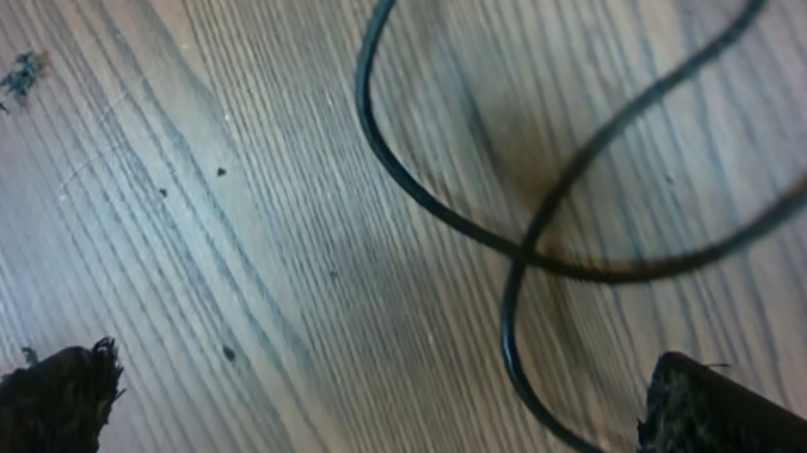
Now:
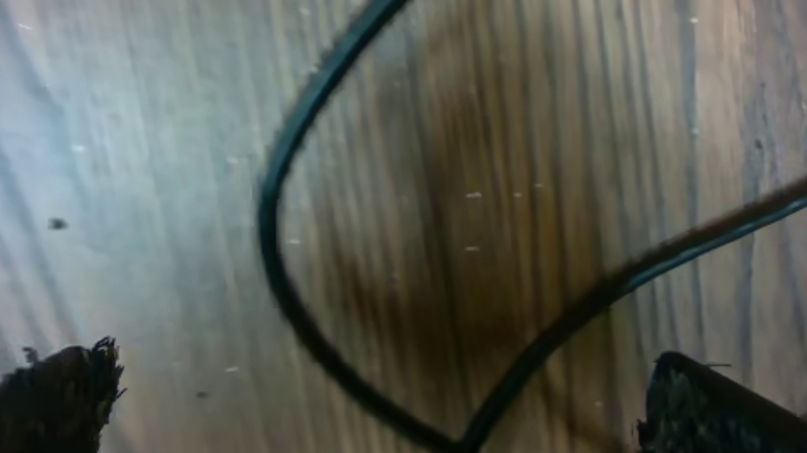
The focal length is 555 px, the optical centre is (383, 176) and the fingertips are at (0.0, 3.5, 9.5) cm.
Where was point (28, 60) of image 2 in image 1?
[188, 67]
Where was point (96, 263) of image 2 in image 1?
[248, 193]
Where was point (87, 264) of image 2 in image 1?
[243, 195]
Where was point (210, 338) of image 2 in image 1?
[335, 231]
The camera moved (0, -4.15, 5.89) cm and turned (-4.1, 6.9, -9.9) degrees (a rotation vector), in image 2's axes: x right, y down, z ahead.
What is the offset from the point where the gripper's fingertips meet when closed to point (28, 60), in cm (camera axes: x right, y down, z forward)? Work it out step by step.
In image 1: (188, 67)
Lens distortion: small
With the camera's turn undone = (188, 67) rotated by (4.1, -6.9, 9.9) degrees = (132, -22)
Parallax in x = 132 - 28 = 104 px
Pixels from centre = 132 - 383 = -251 px
Depth = (focal length · move right - pixels from centre · move ahead) / parallax = (555 · 0 - (-251) · 5.89) / 104 = (0 - (-1478.39)) / 104 = 1478.39 / 104 = 14.2 cm
Right of the camera = (x - centre x) · depth / focal length = (28 - 383) · 14.2 / 555 = -9.1 cm
Down from the camera = (y - centre y) · depth / focal length = (60 - 176) · 14.2 / 555 = -3.0 cm
From the fingertips = (right, down, depth) - fingertips = (-9.1, -3.0, 14.2) - (0.0, 3.5, 9.5) = (-9.1, -6.5, 4.7) cm
Is that point where the fingertips would close? no
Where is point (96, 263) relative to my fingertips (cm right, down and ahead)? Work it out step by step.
In image 1: (248, 193)
Lens distortion: small
With the camera's turn undone = (248, 193) rotated by (4.1, -6.9, 9.9) degrees = (177, 123)
Parallax in y = 123 - 263 = -140 px
Pixels from centre = 123 - 176 = -53 px
Depth = (focal length · move down - pixels from centre · move ahead) / parallax = (555 · (-4.15) - (-53) · 5.89) / (-140) = (-2303.25 - (-312.17)) / (-140) = -1991.08 / (-140) = 14.2 cm
Right of the camera = (x - centre x) · depth / focal length = (96 - 383) · 14.2 / 555 = -7.3 cm
Down from the camera = (y - centre y) · depth / focal length = (263 - 176) · 14.2 / 555 = 2.2 cm
From the fingertips = (right, down, depth) - fingertips = (-7.3, 2.2, 14.2) - (0.0, 3.5, 9.5) = (-7.3, -1.3, 4.7) cm
Is that point where the fingertips would close? no
